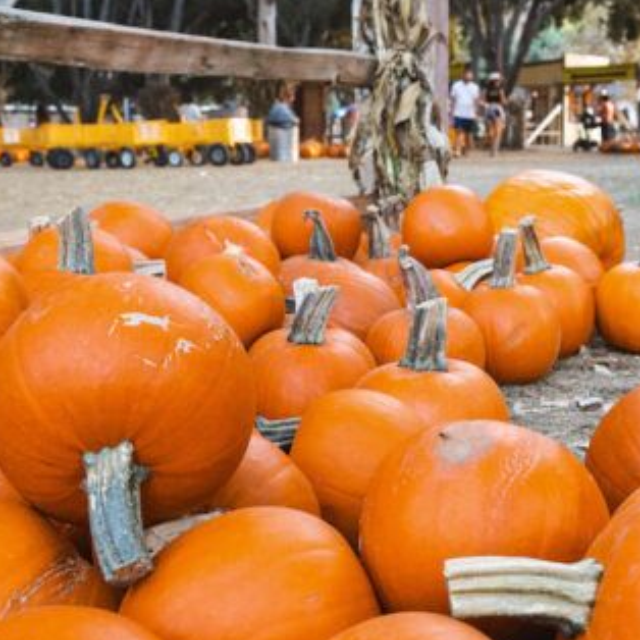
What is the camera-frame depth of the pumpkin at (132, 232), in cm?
361.3
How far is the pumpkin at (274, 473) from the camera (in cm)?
177.9
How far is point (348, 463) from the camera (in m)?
1.951
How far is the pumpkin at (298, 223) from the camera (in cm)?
400.4
